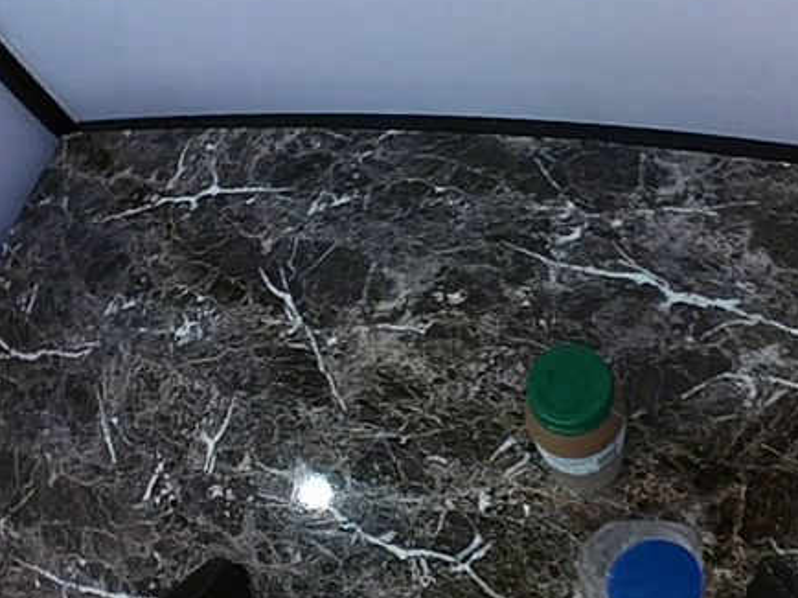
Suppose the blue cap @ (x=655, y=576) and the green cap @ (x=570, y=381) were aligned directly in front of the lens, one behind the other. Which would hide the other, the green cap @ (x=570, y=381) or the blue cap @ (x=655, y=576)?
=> the blue cap
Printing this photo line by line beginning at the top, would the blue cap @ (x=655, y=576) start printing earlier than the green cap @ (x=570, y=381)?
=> no
